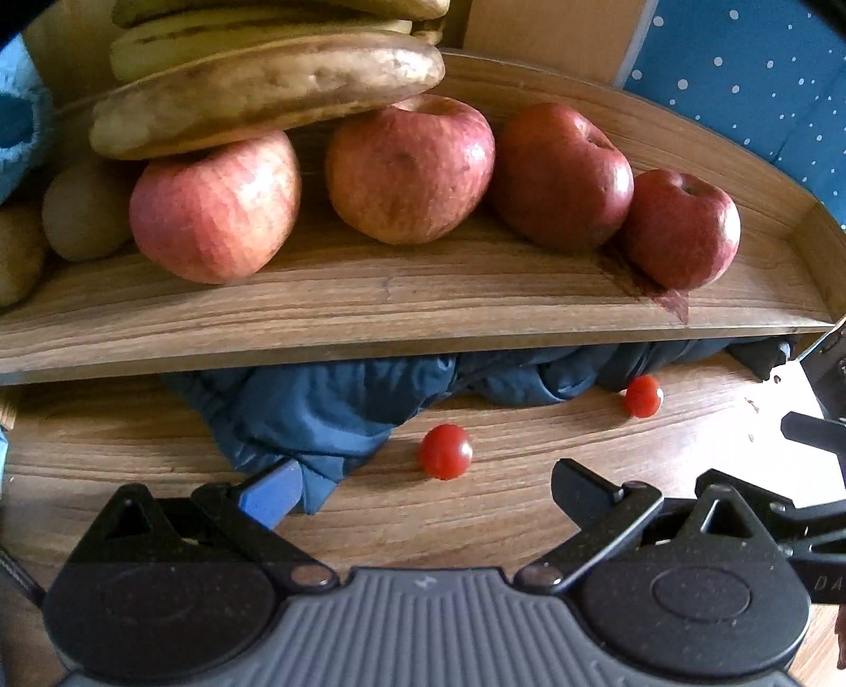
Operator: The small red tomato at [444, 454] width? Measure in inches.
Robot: 0.9 inches.
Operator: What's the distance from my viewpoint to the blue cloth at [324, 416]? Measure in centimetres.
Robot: 15.6 centimetres.
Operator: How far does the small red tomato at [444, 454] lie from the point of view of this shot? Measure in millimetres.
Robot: 168 millimetres.
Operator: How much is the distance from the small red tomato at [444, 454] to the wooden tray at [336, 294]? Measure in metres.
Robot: 0.082 metres.
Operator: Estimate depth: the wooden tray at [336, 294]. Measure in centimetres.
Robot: 14.1 centimetres.
